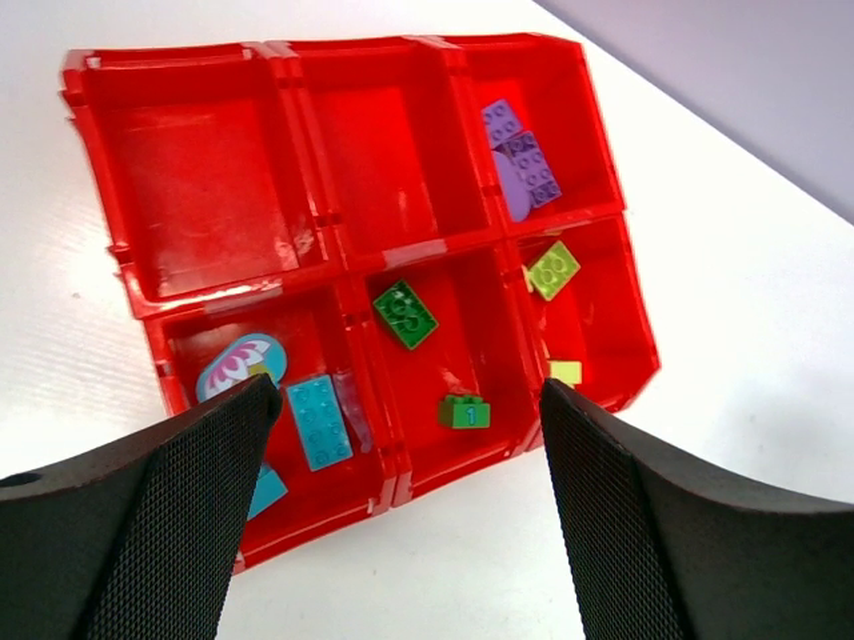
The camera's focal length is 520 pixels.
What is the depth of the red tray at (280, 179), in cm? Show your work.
Actual size ≈ 33.2 cm
Opposite edges: (313, 42), (447, 481)
Apparent size = √((447 − 313)² + (481 − 42)²) = 459 px
Distance from the camera = focal length × actual size ÷ apparent size = 520 × 33.2 ÷ 459 = 37.6 cm
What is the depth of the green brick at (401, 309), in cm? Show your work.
Actual size ≈ 4.8 cm
Opposite edges: (386, 290), (425, 338)
Apparent size = √((425 − 386)² + (338 − 290)²) = 62 px
Distance from the camera = focal length × actual size ÷ apparent size = 520 × 4.8 ÷ 62 = 40.3 cm
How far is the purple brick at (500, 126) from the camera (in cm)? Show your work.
Actual size ≈ 3.2 cm
Opposite edges: (488, 107), (508, 139)
Apparent size = √((508 − 488)² + (139 − 107)²) = 38 px
Distance from the camera = focal length × actual size ÷ apparent size = 520 × 3.2 ÷ 38 = 43.8 cm
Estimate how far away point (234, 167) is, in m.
0.379
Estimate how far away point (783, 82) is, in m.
0.504
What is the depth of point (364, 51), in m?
0.377
